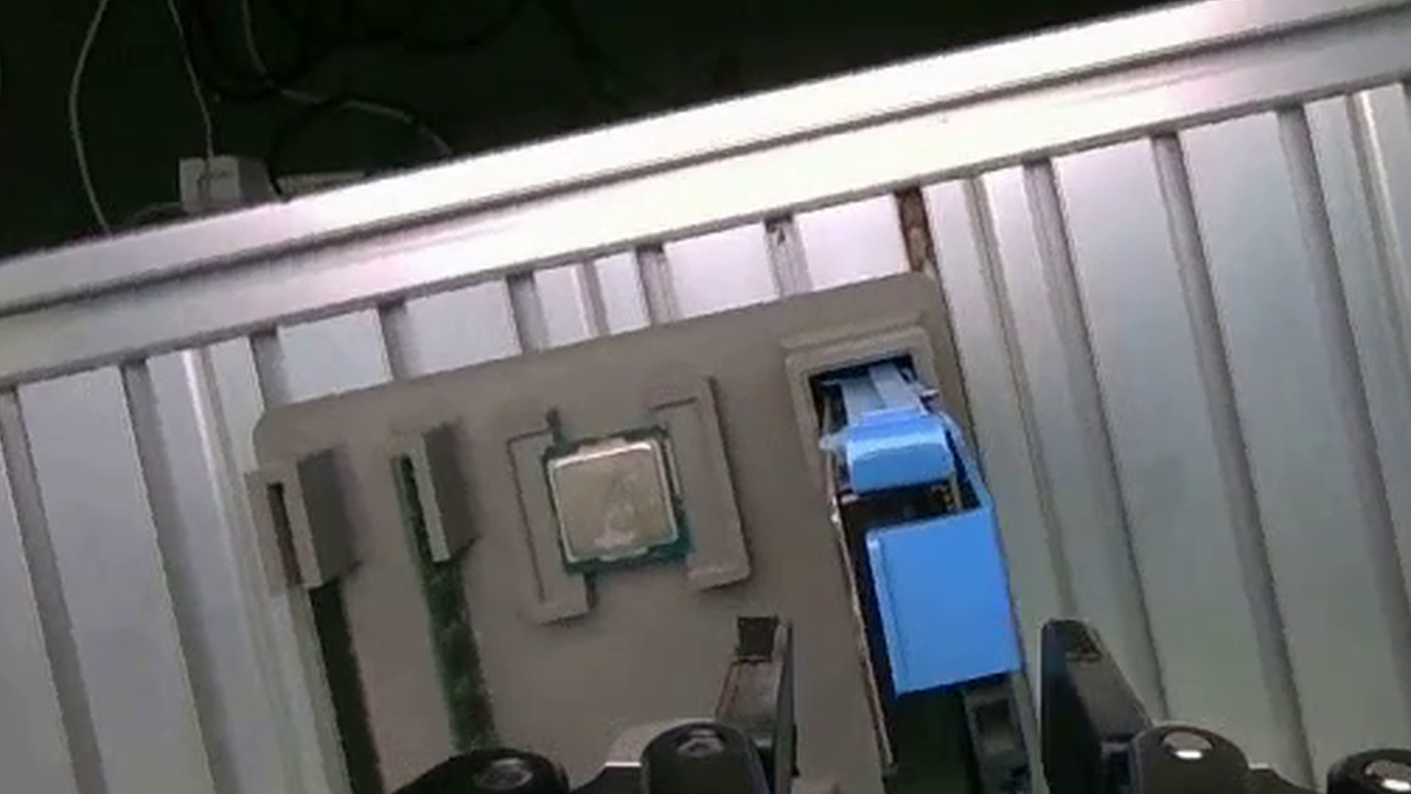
- Would a ruler show the processor chip as wider than 50 millimetres? Yes or no?
- no
